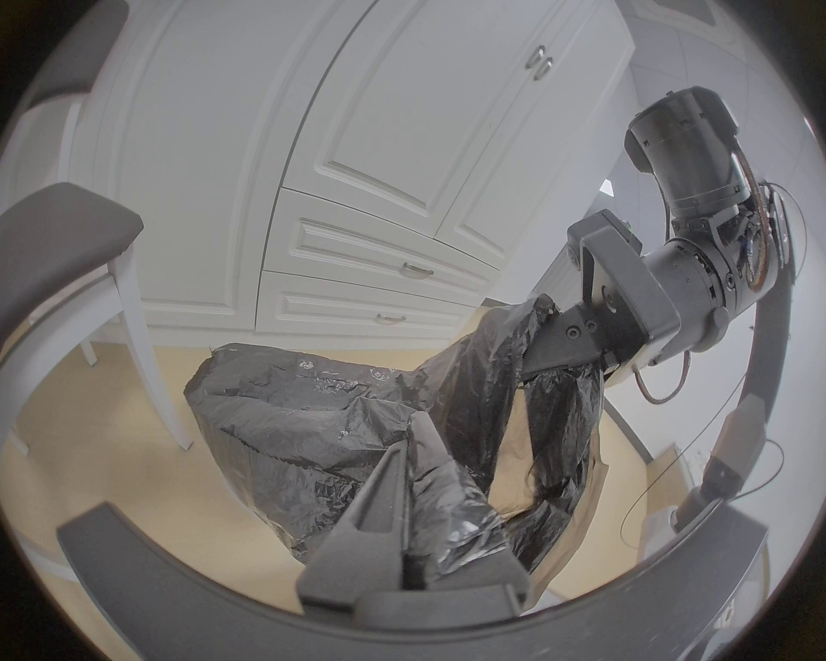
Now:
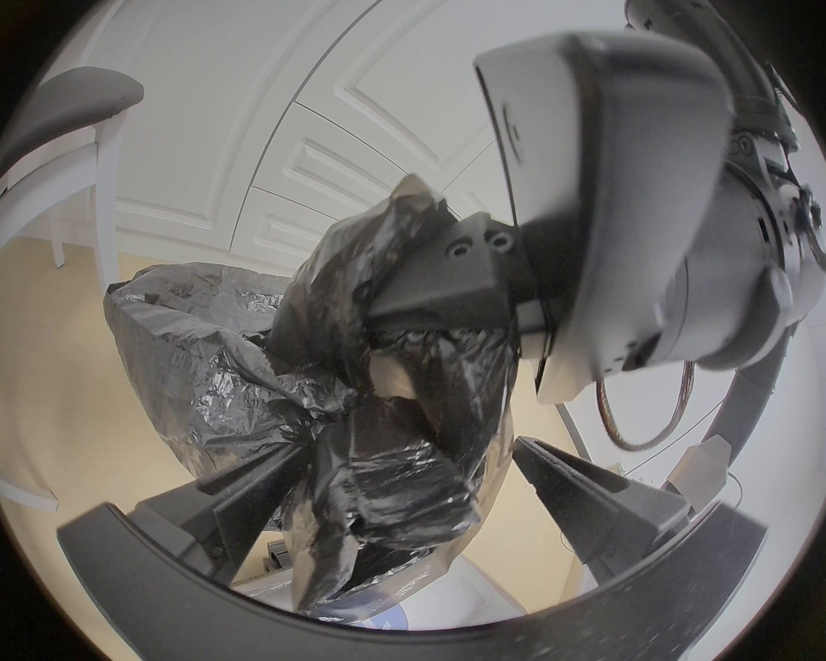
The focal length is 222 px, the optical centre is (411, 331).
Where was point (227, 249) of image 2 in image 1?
[253, 329]
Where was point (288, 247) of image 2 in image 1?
[308, 316]
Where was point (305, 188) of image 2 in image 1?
[312, 262]
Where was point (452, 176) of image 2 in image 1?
[442, 216]
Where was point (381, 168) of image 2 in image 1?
[378, 228]
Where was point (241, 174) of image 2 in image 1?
[251, 262]
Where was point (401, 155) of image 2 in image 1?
[392, 211]
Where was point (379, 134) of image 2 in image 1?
[367, 198]
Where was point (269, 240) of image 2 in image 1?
[289, 314]
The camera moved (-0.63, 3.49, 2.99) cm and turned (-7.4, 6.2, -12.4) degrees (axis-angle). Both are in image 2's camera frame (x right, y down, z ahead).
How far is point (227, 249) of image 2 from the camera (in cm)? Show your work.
Same point in image 1: (253, 329)
Lens distortion: too large to triangulate
Depth ≈ 42.4 cm
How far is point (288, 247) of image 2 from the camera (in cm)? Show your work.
Same point in image 1: (308, 316)
Lens distortion: too large to triangulate
Depth ≈ 50.0 cm
